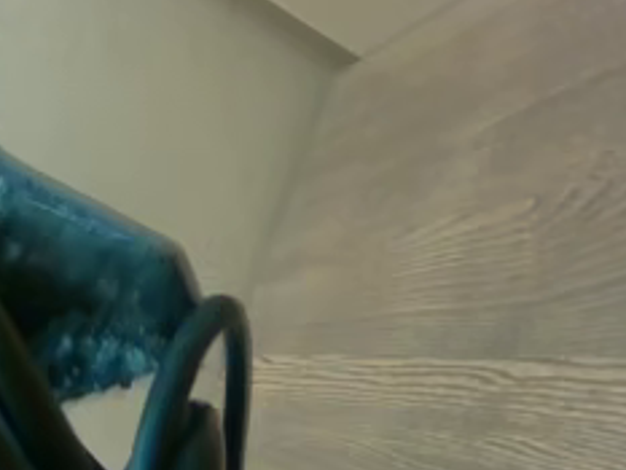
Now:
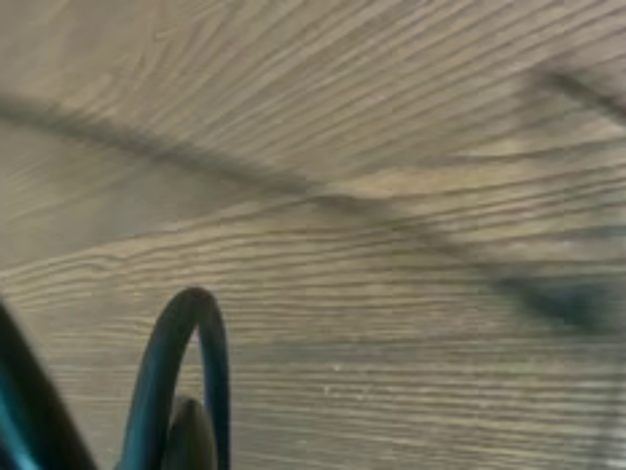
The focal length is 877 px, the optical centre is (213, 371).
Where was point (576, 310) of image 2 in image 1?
out of view
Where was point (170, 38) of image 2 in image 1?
[612, 179]
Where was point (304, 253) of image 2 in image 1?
out of view
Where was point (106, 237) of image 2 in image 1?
[500, 353]
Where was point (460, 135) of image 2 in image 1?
out of view
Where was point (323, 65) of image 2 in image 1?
out of view
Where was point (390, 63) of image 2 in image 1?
out of view
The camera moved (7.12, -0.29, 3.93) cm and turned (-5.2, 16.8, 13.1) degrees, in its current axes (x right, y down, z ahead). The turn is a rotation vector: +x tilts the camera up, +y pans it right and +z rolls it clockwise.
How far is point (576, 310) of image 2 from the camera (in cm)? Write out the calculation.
Match in image 1: out of view, so can't triangulate
Depth by eye ≈ 29.3 cm
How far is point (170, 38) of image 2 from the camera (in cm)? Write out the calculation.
Match in image 1: (612, 179)
Lens distortion: small
Without the rotation = (612, 179) rotated by (5.2, -16.8, -13.1) degrees = (281, 58)
Disparity in x = 281 - 170 = 111 px
Pixels from centre = 281 - 213 = 68 px
Depth = (focal length * move right - pixels from centre * move ahead) / disparity = (877 * 7.12 - 68 * 3.93) / 111 = (6244.24 - 267.24) / 111 = 5977 / 111 = 53.8 cm
